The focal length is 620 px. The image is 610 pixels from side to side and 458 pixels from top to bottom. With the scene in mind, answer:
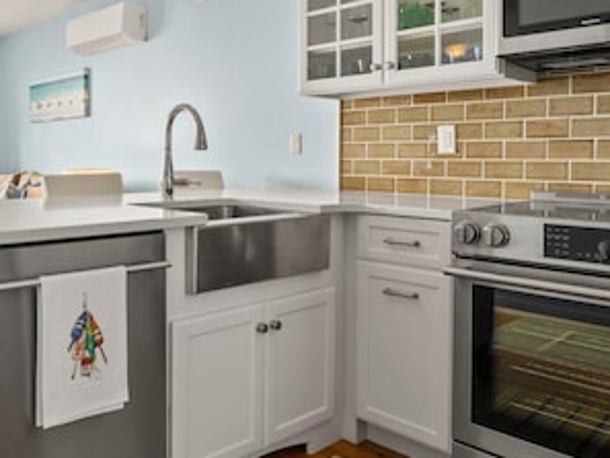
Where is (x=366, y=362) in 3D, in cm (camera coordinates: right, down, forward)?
(21, 50, 253)

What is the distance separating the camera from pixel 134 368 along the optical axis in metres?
1.76

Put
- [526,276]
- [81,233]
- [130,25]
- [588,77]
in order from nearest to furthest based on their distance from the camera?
[81,233], [526,276], [588,77], [130,25]

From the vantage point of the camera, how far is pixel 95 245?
1612mm

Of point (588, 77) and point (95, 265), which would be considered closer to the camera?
point (95, 265)

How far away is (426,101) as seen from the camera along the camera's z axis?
9.50 feet

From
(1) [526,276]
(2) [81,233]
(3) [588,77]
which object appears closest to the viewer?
(2) [81,233]

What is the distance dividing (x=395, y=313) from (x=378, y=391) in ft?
1.03

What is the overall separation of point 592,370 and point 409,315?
605mm

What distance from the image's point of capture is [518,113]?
8.67 ft

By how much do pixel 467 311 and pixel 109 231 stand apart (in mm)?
1176

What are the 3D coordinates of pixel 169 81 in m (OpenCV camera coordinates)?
(-0.97, -1.05, 4.26)

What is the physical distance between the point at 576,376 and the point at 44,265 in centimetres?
152

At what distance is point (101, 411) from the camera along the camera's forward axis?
1652 millimetres

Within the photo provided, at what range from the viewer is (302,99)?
3443 mm

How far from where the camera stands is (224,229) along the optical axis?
197 centimetres

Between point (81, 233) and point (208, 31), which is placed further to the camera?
point (208, 31)

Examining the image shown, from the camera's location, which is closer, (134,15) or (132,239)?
(132,239)

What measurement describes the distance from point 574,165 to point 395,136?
78 cm

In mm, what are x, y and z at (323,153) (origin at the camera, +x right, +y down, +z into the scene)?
(80, -409, 3343)

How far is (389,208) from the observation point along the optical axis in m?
2.39

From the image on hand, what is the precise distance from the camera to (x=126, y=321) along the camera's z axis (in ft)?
5.57

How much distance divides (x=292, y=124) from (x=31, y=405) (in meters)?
2.32
